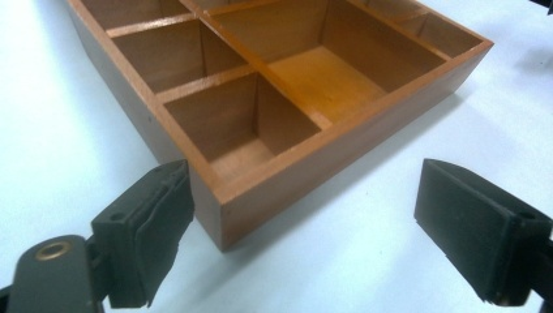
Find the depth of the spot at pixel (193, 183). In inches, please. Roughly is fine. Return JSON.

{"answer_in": 5}

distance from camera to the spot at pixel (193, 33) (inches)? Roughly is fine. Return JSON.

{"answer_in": 7}

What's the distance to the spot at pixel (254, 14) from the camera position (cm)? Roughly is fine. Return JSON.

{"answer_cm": 21}

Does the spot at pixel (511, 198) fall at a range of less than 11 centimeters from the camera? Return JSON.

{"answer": true}

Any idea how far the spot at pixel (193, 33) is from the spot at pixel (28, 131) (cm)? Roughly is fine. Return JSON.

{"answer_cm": 12}

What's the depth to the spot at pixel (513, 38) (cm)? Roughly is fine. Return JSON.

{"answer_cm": 37}

